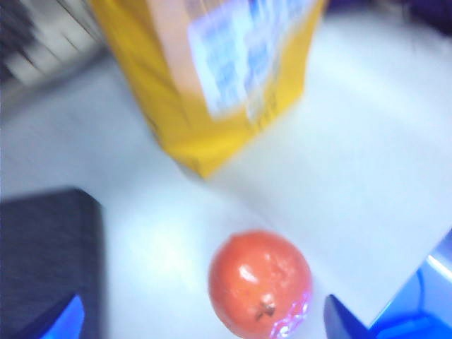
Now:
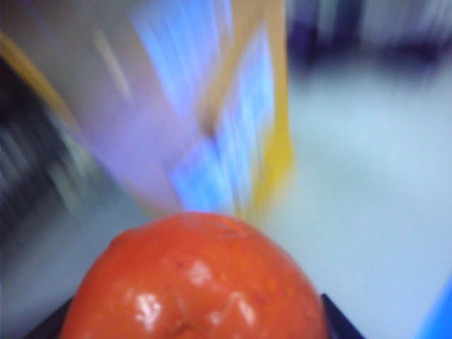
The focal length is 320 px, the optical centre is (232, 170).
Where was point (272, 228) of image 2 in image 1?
[265, 145]
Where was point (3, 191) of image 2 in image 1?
out of view
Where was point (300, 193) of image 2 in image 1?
[302, 112]
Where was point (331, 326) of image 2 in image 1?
on the gripper
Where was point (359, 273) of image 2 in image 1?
[354, 205]
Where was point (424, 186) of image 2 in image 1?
[440, 125]
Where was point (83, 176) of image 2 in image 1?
[38, 48]
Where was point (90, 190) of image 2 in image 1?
[44, 68]
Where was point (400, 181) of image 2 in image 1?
[415, 115]
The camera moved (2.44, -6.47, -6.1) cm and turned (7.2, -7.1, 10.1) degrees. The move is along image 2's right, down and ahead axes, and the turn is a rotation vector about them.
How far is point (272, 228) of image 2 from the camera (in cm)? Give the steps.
Match in image 1: (265, 145)
Lens distortion: small
Without the rotation = (265, 145) rotated by (-7.2, 7.1, -10.1) degrees = (304, 176)
Parallax in y = 176 - 228 = -52 px
Pixels from centre = 176 - 170 = 6 px
Depth = (focal length * move down - pixels from centre * move ahead) / parallax = (320 * (-6.47) - 6 * (-6.1)) / (-52) = (-2070.4 - (-36.6)) / (-52) = -2033.8 / (-52) = 39.1 cm
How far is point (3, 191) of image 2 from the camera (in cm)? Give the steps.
Match in image 1: out of view, so can't triangulate
Estimated depth: about 47.5 cm
